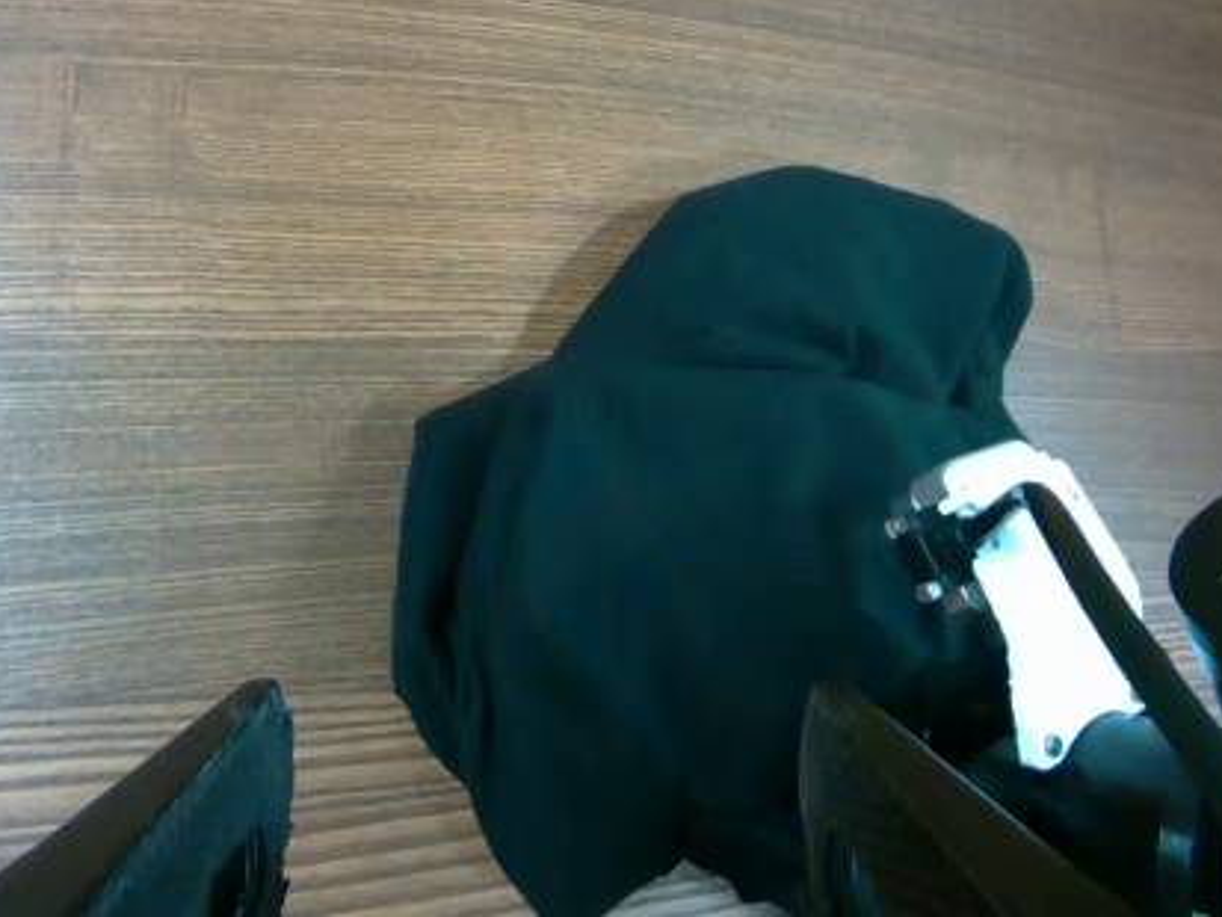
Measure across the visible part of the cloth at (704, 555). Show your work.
True size ≈ 24.9 cm
Opposite edges: (687, 858), (727, 185)
Apparent size = √((727 − 687)² + (858 − 185)²) = 674 px
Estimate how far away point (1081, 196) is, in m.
0.49
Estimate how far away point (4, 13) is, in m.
0.34
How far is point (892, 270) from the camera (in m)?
0.39
